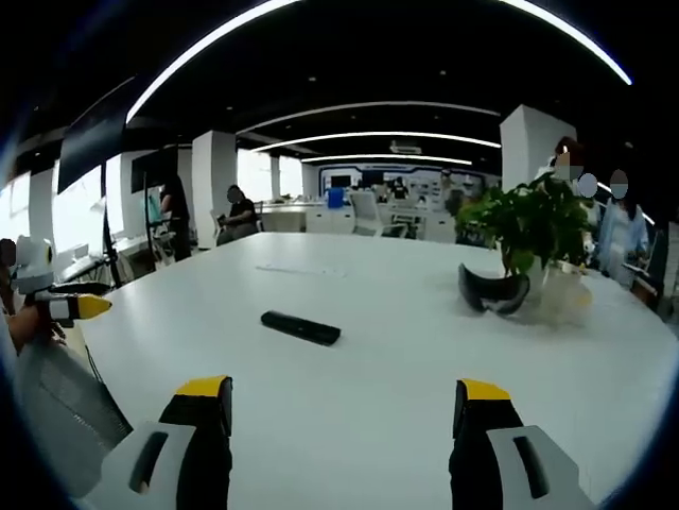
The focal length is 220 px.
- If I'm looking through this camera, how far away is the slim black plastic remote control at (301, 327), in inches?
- 14.3 inches
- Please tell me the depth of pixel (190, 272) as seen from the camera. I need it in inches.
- 25.6 inches
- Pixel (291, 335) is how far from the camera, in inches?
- 14.1 inches
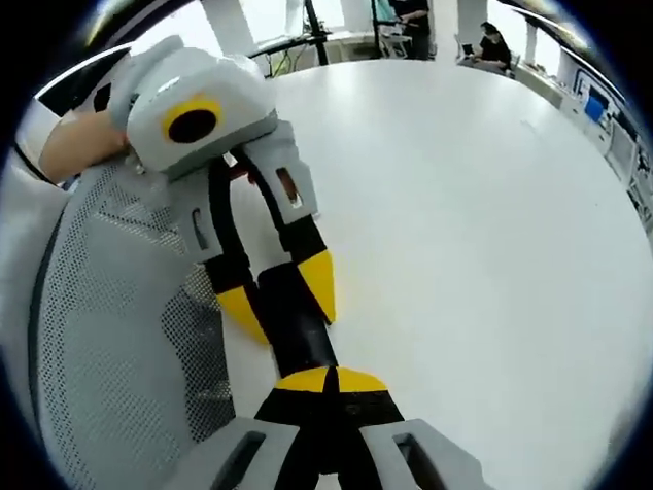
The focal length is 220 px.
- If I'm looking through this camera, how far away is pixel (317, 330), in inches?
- 5.2 inches
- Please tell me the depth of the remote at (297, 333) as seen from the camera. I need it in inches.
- 5.1 inches
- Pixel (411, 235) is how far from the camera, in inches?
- 6.6 inches
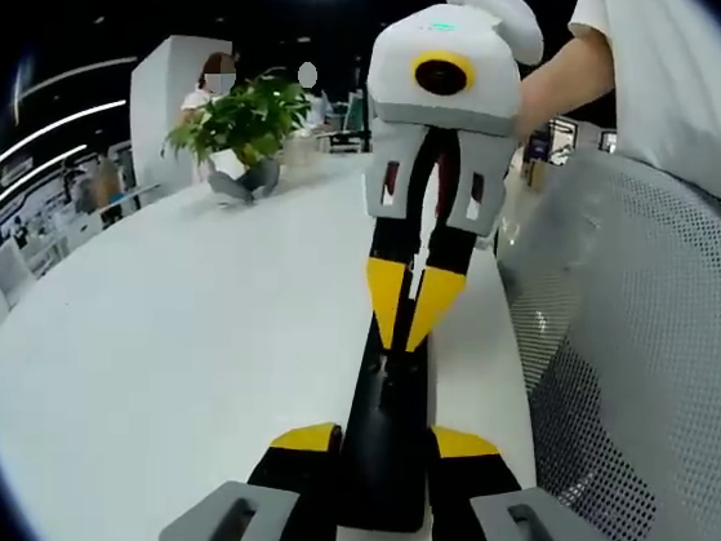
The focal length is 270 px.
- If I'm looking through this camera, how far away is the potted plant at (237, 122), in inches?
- 19.9 inches
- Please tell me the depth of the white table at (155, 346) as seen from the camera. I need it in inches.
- 6.9 inches
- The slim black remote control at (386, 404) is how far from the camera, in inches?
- 4.8 inches
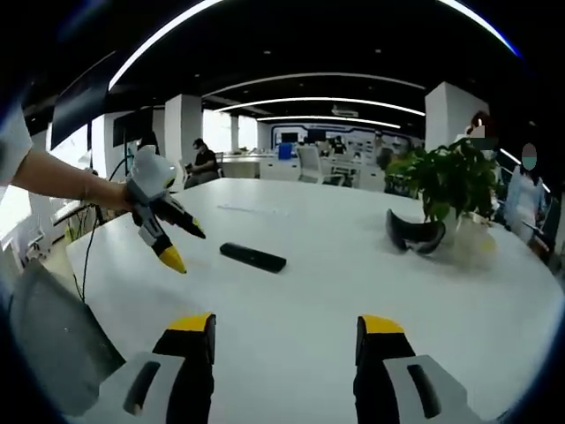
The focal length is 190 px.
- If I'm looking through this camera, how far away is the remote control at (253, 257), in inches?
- 14.3 inches
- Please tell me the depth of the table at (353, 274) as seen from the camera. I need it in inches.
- 13.0 inches
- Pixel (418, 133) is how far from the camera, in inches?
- 165.6 inches
